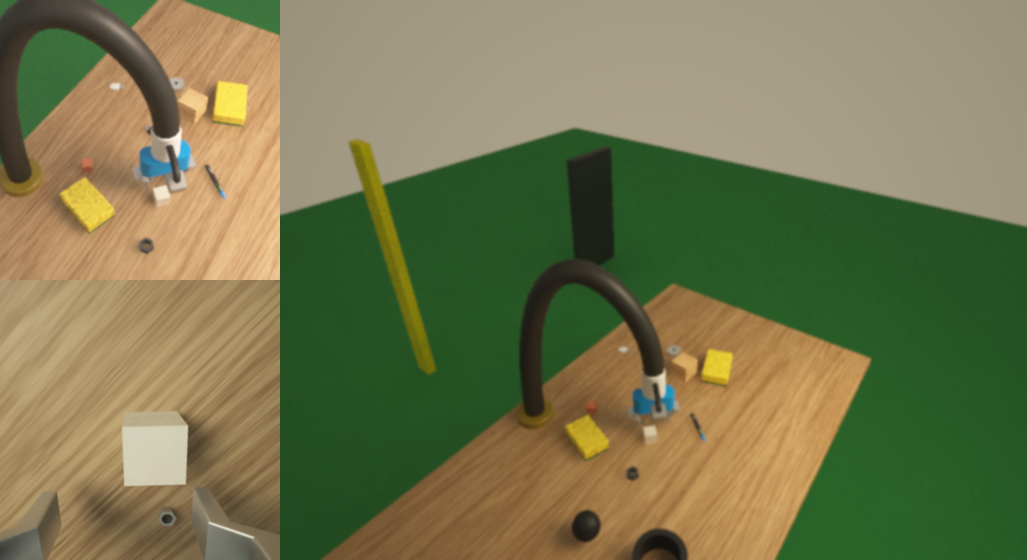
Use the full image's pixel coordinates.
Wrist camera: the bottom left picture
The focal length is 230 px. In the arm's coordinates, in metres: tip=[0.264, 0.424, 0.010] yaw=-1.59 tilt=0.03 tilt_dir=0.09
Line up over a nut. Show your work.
Nut: at (168, 519)
Spot straight below the gripper: (127, 488)
Gap right in the picture ≈ 0.023 m
Gap up in the picture ≈ -0.021 m
Picture right, in the arm's axes = (cos(yaw), sin(yaw)) = (cos(-1.59), sin(-1.59)) = (-0.019, -1.000)
Picture up, in the arm's axes = (-sin(yaw), cos(yaw)) = (1.000, -0.019)
Move = gap right · picture right + gap up · picture up = 0.023 · (-0.019, -1.000) + (-0.021) · (1.000, -0.019) = (-0.021, -0.023) m
New position = tip + move = (0.264, 0.424) + (-0.021, -0.023) = (0.243, 0.401) m
Distance to move = √((-0.021)² + (-0.023)²) = 0.031 m
Lined up before the move (within 0.02 m)? 0.031 ≥ 0.02, so no
